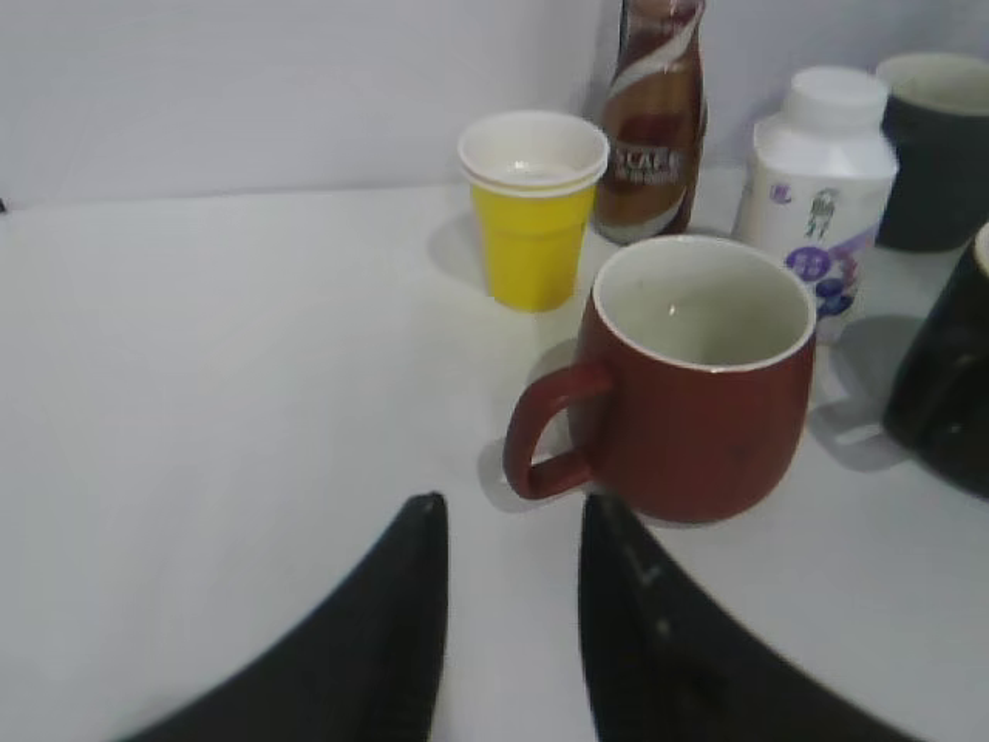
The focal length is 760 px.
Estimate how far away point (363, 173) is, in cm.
49.1
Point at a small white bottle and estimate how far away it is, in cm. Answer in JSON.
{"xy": [815, 186], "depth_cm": 31.9}
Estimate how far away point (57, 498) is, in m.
0.312
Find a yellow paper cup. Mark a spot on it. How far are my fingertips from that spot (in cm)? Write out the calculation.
Where the fingertips would meet: pixel (511, 570), depth ≈ 12.0 cm
Yellow paper cup: pixel (532, 207), depth ≈ 34.5 cm
Ahead = object depth − fingertip depth = 34.5 − 12.0 = 22.5 cm
Right of the fingertips ≈ 1.4 cm
Down from the fingertips ≈ -9.8 cm
Straight-line distance = √(ahead² + right² + down²) = √(22.5² + 1.4² + (-9.8)²) = 24.6 cm
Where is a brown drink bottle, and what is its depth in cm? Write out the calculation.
Pixel: (652, 116)
Edges: (599, 119), (704, 125)
Span in the image = √((704 − 599)² + (125 − 119)²) = 105 px
Actual span ≈ 5.4 cm
Depth = focal length × actual span ÷ span in the image = 760 × 5.4 ÷ 105 = 39.1 cm
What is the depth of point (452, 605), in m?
0.271
